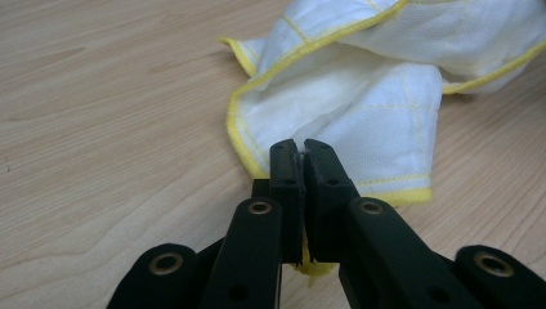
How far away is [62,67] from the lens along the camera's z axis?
20.5 centimetres

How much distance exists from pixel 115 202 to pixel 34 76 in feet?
0.426

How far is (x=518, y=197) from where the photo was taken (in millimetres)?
154

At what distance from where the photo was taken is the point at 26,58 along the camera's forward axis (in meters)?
0.210

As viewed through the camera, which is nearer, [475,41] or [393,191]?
[393,191]

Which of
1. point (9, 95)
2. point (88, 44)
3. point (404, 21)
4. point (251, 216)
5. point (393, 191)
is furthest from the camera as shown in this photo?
point (88, 44)

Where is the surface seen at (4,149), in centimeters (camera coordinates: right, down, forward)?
(-16.0, -0.3, 16.6)

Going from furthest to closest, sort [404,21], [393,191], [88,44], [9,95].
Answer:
[88,44] > [9,95] > [404,21] > [393,191]

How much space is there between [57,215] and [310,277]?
13.4 centimetres

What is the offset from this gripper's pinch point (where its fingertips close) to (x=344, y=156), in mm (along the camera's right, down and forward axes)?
(23, -7, 14)

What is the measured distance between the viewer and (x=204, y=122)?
17.9 cm

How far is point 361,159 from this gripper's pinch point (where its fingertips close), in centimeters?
3.2

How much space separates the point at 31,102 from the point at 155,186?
115 mm

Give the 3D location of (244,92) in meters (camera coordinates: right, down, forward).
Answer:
(-0.018, -0.039, 0.172)

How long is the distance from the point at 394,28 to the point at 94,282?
0.196 m

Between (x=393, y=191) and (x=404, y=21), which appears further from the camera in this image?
(x=404, y=21)

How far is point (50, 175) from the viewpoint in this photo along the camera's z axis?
0.157 meters

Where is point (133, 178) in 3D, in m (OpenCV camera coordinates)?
(-0.079, 0.013, 0.157)

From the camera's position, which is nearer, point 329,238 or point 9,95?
point 329,238

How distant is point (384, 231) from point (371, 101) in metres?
0.095

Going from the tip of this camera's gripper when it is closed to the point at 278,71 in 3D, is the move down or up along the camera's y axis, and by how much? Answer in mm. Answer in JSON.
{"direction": "up", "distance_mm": 55}

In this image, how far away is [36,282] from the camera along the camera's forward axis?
12.7cm

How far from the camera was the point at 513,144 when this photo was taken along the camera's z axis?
17.4cm

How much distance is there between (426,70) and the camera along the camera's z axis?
16.3 cm

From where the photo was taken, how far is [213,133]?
0.175 metres

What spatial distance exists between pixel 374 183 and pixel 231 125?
0.089 meters

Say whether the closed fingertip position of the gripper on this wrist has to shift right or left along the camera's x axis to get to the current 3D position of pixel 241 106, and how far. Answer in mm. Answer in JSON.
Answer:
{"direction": "left", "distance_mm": 29}
